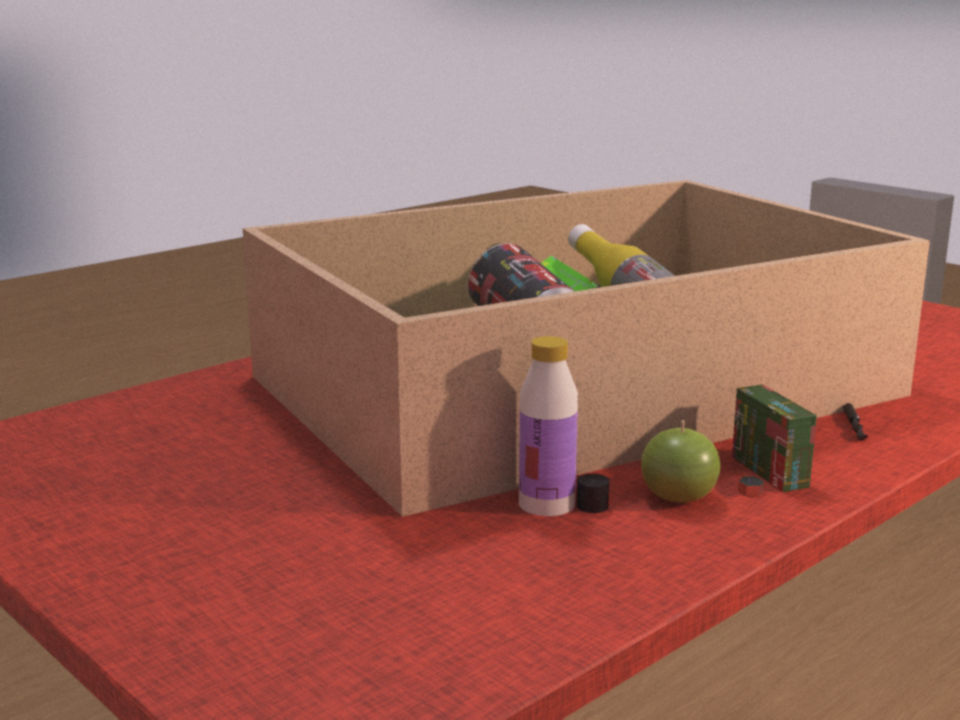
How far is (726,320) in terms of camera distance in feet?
3.612

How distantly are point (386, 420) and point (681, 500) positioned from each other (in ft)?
0.850

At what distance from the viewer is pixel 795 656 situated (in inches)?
97.04

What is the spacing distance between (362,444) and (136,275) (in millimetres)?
4672

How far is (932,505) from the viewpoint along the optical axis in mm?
3143

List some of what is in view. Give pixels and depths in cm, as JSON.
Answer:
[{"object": "bottle", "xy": [548, 431], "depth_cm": 96.4}]

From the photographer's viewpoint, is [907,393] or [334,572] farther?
[907,393]

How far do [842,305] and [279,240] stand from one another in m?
0.595

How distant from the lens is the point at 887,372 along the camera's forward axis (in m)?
1.230

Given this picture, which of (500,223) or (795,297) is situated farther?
(500,223)

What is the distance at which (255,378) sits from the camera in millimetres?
1312

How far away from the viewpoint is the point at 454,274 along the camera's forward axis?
1395 mm

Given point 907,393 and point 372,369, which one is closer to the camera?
point 372,369

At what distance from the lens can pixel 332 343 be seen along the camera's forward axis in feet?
3.520

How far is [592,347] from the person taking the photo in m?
1.034

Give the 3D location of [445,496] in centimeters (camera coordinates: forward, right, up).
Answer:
(100.4, -3.0, -11.7)

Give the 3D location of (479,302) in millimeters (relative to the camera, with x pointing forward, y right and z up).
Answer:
(1167, -1, 57)

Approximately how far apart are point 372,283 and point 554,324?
39.2 centimetres
